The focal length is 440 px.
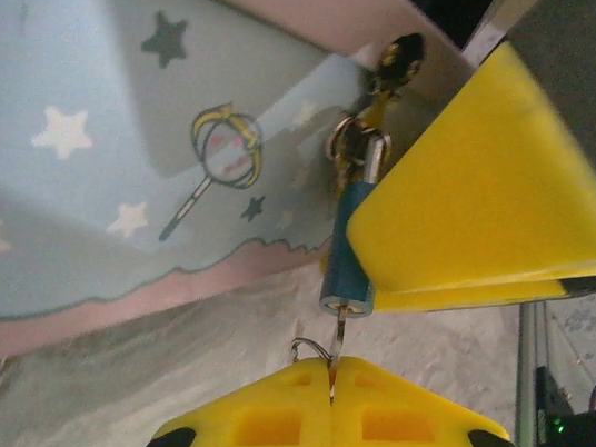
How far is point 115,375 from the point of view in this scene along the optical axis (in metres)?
0.140

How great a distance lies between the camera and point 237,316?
0.188 m

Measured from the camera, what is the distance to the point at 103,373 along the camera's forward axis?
0.451 ft

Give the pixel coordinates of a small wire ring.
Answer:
(309, 347)

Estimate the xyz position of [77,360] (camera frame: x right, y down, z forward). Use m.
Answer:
(-0.066, 0.041, 0.133)

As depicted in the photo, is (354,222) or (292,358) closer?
(354,222)

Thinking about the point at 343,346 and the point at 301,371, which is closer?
the point at 301,371

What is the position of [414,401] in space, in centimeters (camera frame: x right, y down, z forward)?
(1.9, 2.9, 7.1)

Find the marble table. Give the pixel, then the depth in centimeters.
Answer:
[130, 410], 13.8 centimeters

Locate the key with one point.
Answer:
(338,345)

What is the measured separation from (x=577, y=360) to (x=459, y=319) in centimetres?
41.7

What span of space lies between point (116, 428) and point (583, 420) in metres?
0.404

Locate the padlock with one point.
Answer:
[347,255]

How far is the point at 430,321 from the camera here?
0.323 m

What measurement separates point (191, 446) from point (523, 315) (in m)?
0.564

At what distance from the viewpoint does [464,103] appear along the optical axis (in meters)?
0.063

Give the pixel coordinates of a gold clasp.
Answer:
(395, 62)

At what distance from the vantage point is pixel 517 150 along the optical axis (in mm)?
59

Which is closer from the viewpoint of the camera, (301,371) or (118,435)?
(301,371)

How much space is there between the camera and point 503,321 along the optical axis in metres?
0.456

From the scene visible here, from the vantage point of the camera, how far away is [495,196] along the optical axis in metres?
0.061

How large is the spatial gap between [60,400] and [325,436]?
3.81 inches
